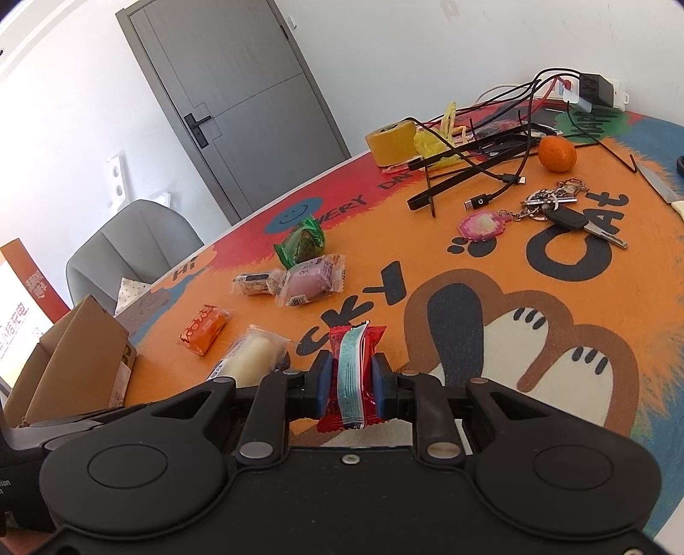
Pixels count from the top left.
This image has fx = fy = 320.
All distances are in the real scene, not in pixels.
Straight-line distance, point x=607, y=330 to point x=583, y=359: 0.025 metres.
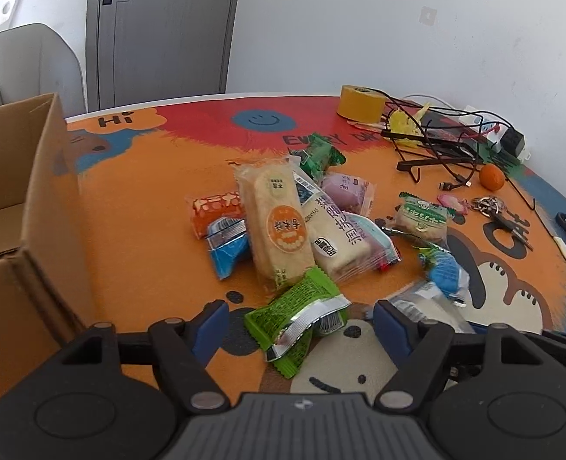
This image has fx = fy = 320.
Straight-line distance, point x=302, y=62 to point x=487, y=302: 1.258 metres.
